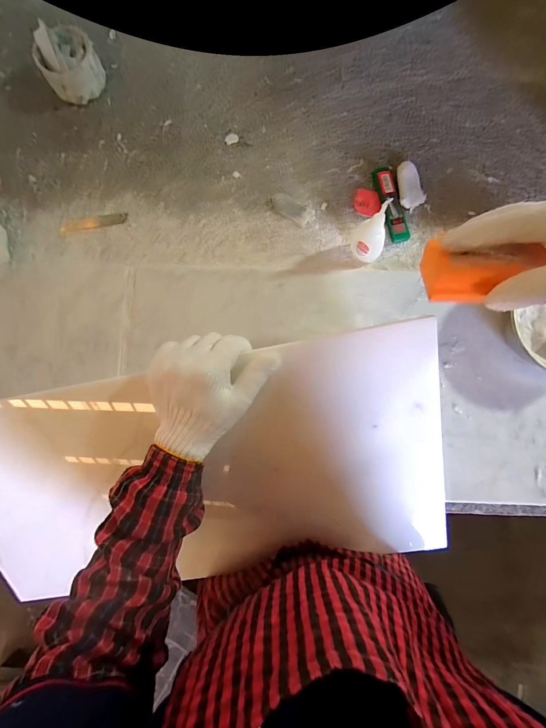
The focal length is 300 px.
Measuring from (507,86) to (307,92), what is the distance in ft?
1.04

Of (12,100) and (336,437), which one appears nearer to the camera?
(336,437)

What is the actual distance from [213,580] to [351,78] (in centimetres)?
77.6

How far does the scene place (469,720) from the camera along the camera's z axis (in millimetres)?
164

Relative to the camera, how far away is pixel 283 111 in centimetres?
47.0

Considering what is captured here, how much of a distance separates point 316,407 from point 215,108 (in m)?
0.49

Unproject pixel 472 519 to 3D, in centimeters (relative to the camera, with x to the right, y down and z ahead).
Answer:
(92.9, 72.4, 139.4)

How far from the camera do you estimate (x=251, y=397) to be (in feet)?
1.00

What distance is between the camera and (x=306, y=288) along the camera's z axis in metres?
0.41

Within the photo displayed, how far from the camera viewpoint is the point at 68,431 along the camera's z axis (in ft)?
1.17

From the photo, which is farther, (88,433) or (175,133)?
(175,133)

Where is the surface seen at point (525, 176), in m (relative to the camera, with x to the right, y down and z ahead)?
(0.380, -0.283, 0.450)

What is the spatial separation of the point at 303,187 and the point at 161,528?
474mm

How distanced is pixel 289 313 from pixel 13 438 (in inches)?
14.87

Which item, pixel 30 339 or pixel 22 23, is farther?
pixel 22 23

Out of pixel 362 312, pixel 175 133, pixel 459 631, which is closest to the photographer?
pixel 362 312

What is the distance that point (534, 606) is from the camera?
49.36 inches

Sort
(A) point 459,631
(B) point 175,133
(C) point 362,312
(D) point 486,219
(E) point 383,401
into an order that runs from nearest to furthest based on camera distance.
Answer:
(D) point 486,219 < (E) point 383,401 < (C) point 362,312 < (B) point 175,133 < (A) point 459,631

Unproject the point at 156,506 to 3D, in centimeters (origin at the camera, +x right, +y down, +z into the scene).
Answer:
(-10.5, 12.8, 27.0)

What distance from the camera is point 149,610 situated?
0.26 meters

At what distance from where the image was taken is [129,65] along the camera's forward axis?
1.583 feet

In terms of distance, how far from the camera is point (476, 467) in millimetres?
380

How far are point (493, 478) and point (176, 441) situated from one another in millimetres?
388
